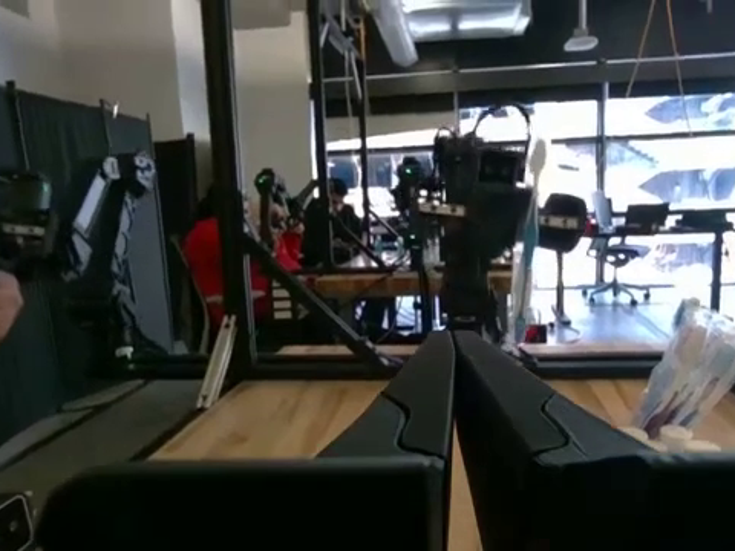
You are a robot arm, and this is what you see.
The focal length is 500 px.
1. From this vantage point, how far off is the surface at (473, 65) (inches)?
171.1 inches
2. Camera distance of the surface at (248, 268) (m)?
0.807 meters
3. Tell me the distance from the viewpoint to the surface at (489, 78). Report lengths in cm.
432.3 centimeters
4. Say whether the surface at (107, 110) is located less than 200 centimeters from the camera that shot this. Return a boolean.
false
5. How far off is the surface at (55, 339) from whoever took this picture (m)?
2.901 meters
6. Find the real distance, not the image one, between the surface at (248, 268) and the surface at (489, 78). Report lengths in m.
4.120 meters
